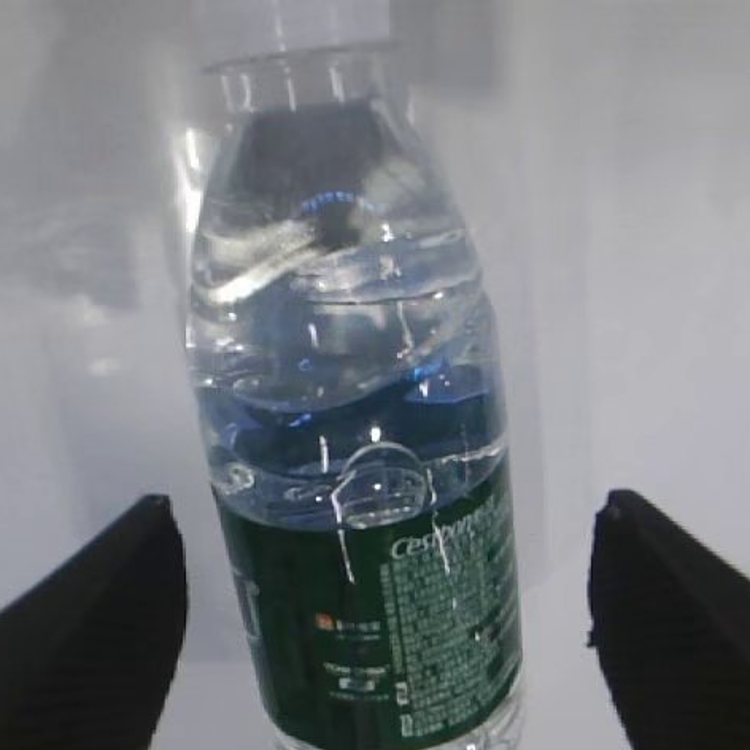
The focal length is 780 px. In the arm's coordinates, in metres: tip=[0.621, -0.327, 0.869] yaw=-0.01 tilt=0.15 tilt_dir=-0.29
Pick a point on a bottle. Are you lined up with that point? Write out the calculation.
Bottle: at (345, 356)
Going straight down, the gripper lands at: (372, 462)
Offset right in the image ≈ -0.003 m
Offset up in the image ≈ 0.017 m
Image right, in the arm's axes = (cos(yaw), sin(yaw)) = (cos(-0.01), sin(-0.01)) = (1.000, -0.010)
Image up, in the arm's axes = (-sin(yaw), cos(yaw)) = (0.010, 1.000)
Move = offset right * image right + offset up * image up = -0.003 * (1.000, -0.010) + 0.017 * (0.010, 1.000) = (-0.003, 0.017) m
New position = tip + move = (0.621, -0.327) + (-0.003, 0.017) = (0.618, -0.310) m
Length of the move = sqrt((-0.003)^2 + 0.017^2) = 0.017 m
Lined up (within 0.02 m)? 0.017 < 0.02, so yes
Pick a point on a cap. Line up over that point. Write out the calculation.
Cap: at (239, 30)
Going straight down, the gripper lands at: (372, 462)
Offset right in the image ≈ -0.017 m
Offset up in the image ≈ 0.063 m
Image right, in the arm's axes = (cos(yaw), sin(yaw)) = (cos(-0.01), sin(-0.01)) = (1.000, -0.010)
Image up, in the arm's axes = (-sin(yaw), cos(yaw)) = (0.010, 1.000)
Move = offset right * image right + offset up * image up = -0.017 * (1.000, -0.010) + 0.063 * (0.010, 1.000) = (-0.016, 0.063) m
New position = tip + move = (0.621, -0.327) + (-0.016, 0.063) = (0.605, -0.264) m
Length of the move = sqrt((-0.016)^2 + 0.063^2) = 0.065 m
Lined up to begin with (within 0.02 m)? 0.065 >= 0.02, so no
